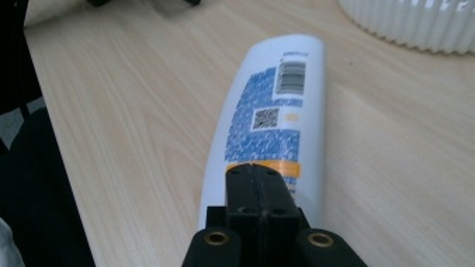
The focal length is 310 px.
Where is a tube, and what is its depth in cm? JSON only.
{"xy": [269, 134], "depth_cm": 14.8}
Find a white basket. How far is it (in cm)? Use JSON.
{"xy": [439, 24], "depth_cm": 17.9}
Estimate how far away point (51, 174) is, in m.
0.294
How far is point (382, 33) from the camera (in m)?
0.209
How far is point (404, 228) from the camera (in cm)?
14.4
